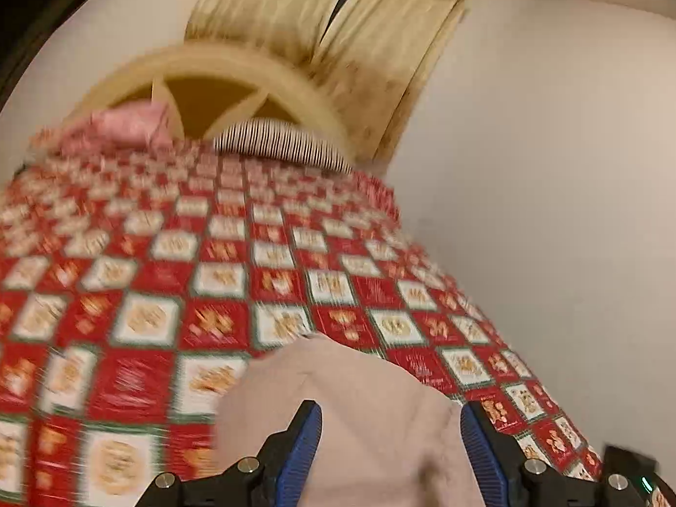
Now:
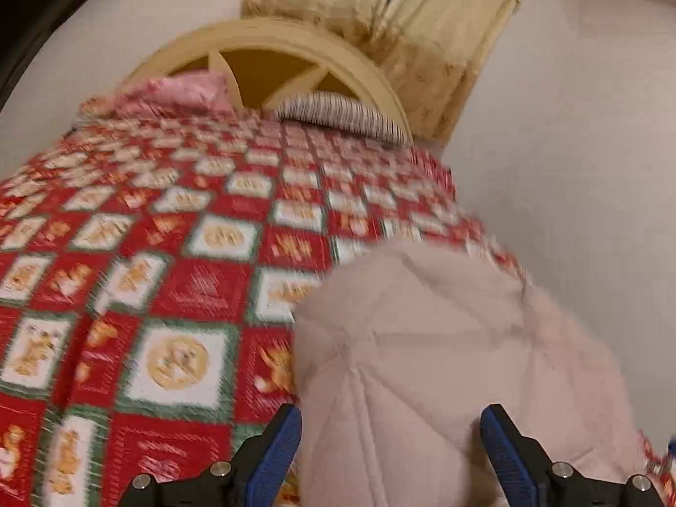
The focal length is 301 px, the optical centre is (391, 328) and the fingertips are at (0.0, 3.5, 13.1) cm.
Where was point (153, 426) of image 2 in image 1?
out of view
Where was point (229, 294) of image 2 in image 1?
[154, 388]
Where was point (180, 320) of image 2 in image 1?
[113, 422]
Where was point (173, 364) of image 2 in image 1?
[114, 470]
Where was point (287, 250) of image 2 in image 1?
[207, 327]
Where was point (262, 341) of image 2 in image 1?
[185, 439]
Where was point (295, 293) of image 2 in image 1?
[214, 380]
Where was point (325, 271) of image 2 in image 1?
[244, 349]
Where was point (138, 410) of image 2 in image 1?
out of view
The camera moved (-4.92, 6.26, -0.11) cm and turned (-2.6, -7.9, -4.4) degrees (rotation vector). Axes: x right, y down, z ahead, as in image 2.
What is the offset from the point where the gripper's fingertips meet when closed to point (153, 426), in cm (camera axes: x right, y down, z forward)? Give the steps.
Match in image 1: out of view, so can't triangulate
Depth by eye ~ 13.7 cm
Right of the camera ~ -14.9 cm
Down from the camera ~ 6.2 cm
Offset = (right, down, depth) - fingertips = (-14.9, 6.2, 13.7) - (0.0, 3.5, 13.1) = (-14.9, 2.7, 0.6) cm
Between the fingers? no
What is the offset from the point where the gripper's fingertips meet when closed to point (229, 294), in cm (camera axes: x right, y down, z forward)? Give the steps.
Match in image 1: (154, 388)
Lens distortion: too large to triangulate
Depth by eye ~ 24.6 cm
Right of the camera ~ -14.8 cm
Down from the camera ~ -3.1 cm
Offset = (right, down, depth) - fingertips = (-14.8, -3.1, 24.6) - (0.0, 3.5, 13.1) = (-14.8, -6.6, 11.5) cm
Between the fingers? no
